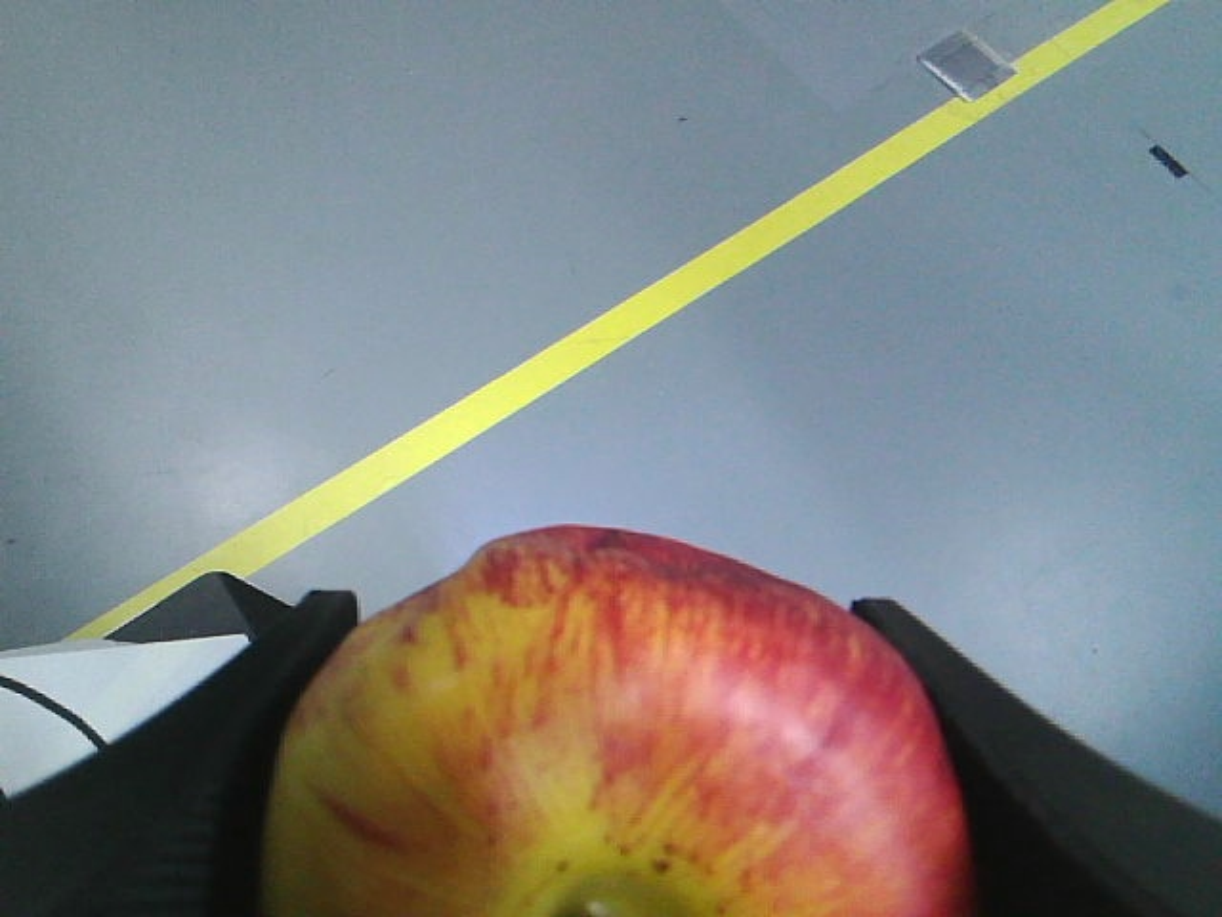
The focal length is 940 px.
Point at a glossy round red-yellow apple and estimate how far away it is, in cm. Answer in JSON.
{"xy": [604, 725], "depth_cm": 7.9}
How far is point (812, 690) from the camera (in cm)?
8.5
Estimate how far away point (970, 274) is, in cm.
134.1
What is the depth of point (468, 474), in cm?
117.9
